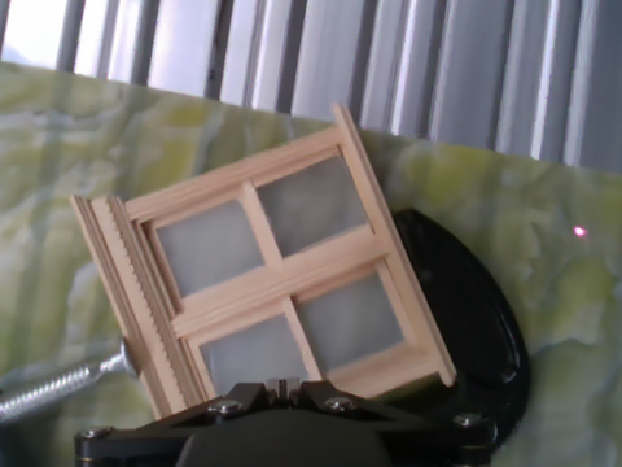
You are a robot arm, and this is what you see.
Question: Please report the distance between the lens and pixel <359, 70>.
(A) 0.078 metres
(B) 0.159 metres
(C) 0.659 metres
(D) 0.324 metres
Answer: (D) 0.324 metres

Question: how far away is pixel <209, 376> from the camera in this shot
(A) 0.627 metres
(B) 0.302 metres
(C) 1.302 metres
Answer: (B) 0.302 metres

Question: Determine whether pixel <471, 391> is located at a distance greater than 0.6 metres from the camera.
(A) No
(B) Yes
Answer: (A) No

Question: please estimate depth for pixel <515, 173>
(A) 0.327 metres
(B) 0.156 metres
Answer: (A) 0.327 metres

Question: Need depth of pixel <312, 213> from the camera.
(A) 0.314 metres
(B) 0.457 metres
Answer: (A) 0.314 metres

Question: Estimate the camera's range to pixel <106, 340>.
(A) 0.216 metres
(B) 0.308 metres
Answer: (B) 0.308 metres

